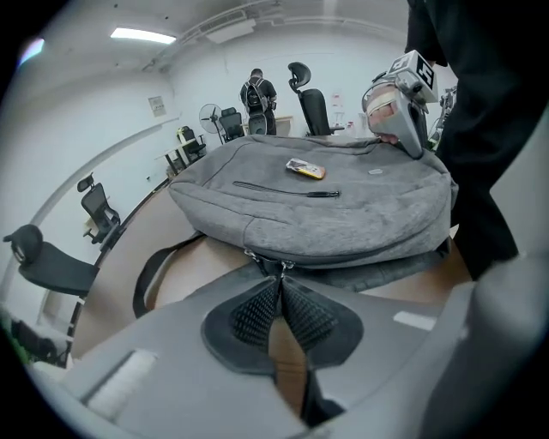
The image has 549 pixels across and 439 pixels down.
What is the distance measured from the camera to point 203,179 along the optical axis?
0.196 m

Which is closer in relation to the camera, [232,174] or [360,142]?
[232,174]

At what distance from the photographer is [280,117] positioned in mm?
2083

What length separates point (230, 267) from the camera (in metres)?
0.142

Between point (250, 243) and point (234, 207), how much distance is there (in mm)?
47

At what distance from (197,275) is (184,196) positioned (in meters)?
0.108

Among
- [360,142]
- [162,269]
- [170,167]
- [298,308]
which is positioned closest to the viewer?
[298,308]

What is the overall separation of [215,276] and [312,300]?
0.116 m

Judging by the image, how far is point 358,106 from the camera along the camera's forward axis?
71.52 inches

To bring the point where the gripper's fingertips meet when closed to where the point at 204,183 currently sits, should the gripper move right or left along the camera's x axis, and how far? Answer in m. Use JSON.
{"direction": "left", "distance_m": 0.127}

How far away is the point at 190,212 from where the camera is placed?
0.146 metres

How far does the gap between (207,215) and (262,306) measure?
111 millimetres

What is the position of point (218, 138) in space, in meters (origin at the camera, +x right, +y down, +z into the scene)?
(-1.610, -2.131, 3.064)

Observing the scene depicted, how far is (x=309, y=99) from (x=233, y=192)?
1.076 m

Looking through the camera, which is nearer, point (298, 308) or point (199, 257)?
point (298, 308)

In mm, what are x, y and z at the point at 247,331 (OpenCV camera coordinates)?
(-20, 77, 68)

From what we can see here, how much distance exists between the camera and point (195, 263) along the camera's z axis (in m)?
0.153

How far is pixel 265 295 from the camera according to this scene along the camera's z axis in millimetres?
88

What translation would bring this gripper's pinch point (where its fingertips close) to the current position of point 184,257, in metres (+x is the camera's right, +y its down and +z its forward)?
(-0.145, 0.008, 0.052)

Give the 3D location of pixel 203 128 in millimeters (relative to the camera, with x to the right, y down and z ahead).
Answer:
(-1941, -2331, 2772)

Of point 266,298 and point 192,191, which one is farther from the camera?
point 192,191

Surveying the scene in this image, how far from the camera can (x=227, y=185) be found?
0.645 ft

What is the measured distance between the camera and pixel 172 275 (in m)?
0.143

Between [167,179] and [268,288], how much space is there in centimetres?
395.6

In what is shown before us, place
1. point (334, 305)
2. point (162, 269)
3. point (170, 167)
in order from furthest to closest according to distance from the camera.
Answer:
point (170, 167) > point (162, 269) > point (334, 305)

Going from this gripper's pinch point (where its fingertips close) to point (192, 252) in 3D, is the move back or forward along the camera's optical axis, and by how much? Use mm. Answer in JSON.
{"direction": "forward", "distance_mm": 57}

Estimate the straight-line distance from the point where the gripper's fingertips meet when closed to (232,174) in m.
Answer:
0.181
